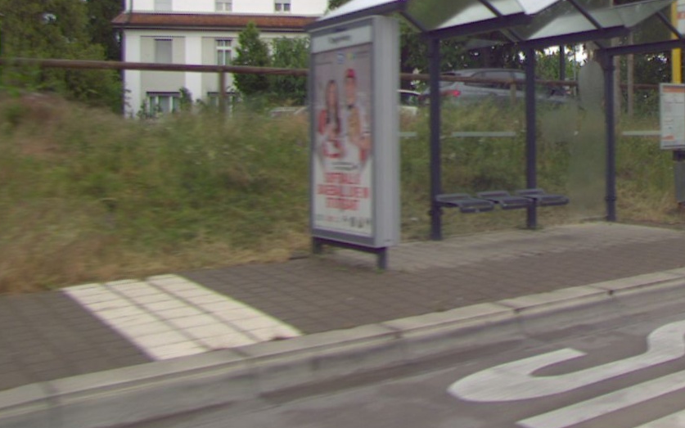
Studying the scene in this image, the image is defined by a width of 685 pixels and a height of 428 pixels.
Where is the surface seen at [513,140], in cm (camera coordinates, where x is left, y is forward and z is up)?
(-260, 1214, 106)

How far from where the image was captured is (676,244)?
833 centimetres

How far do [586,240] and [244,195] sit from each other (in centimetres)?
387

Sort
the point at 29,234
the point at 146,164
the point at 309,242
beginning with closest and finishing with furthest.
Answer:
the point at 29,234 < the point at 309,242 < the point at 146,164

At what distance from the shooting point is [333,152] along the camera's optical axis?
806 centimetres

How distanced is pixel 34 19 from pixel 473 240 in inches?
1560

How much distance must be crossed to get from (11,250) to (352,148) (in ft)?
9.53

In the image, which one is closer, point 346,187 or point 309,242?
point 346,187

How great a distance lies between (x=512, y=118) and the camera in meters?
12.4

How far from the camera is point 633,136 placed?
1282 centimetres

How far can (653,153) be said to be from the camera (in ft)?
40.9

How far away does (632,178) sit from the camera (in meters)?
11.8

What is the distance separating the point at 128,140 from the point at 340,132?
3.40m

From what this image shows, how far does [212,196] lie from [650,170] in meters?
6.68

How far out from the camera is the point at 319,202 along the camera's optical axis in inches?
329

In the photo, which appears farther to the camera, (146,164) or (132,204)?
(146,164)

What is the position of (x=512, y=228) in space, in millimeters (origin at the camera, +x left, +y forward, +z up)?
(-2098, 9922, -187)

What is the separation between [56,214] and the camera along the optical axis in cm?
810

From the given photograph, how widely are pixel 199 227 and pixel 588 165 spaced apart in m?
6.20

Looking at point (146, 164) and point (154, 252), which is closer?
point (154, 252)

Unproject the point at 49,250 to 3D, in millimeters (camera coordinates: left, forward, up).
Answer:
(2407, 7492, -261)

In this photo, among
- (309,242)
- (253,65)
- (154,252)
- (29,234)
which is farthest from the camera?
(253,65)

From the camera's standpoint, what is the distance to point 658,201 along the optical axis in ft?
37.1
